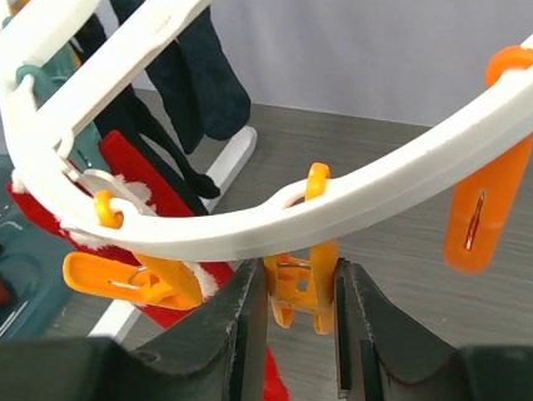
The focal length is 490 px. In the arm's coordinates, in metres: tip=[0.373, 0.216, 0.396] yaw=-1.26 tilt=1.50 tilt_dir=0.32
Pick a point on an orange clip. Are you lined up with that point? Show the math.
Orange clip: at (304, 278)
Spot straight below the gripper: (306, 274)
Offset right in the picture: about 0.001 m
Offset up in the picture: about -0.004 m
Picture right, in the arm's axes = (cos(yaw), sin(yaw)) = (cos(-1.26), sin(-1.26)) = (0.306, -0.952)
Picture up, in the arm's axes = (-sin(yaw), cos(yaw)) = (0.952, 0.306)
Move = offset right * picture right + offset up * picture up = 0.001 * (0.306, -0.952) + (-0.004) * (0.952, 0.306) = (-0.004, -0.002) m
Goal = tip + move = (0.373, 0.216) + (-0.004, -0.002) = (0.369, 0.214) m
Length of the move = sqrt((-0.004)^2 + (-0.002)^2) = 0.004 m
Lined up (within 0.02 m)? 0.004 < 0.02, so yes
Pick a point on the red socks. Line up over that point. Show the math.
Red socks: at (128, 172)
Spot straight below the gripper: (306, 274)
Offset right in the picture: about -0.102 m
Offset up in the picture: about 0.092 m
Picture right, in the arm's axes = (cos(yaw), sin(yaw)) = (cos(-1.26), sin(-1.26)) = (0.306, -0.952)
Picture up, in the arm's axes = (-sin(yaw), cos(yaw)) = (0.952, 0.306)
Move = offset right * picture right + offset up * picture up = -0.102 * (0.306, -0.952) + 0.092 * (0.952, 0.306) = (0.056, 0.125) m
Goal = tip + move = (0.373, 0.216) + (0.056, 0.125) = (0.429, 0.341) m
Length of the move = sqrt(0.056^2 + 0.125^2) = 0.137 m
Lined up already (within 0.02 m)? 0.137 >= 0.02, so no
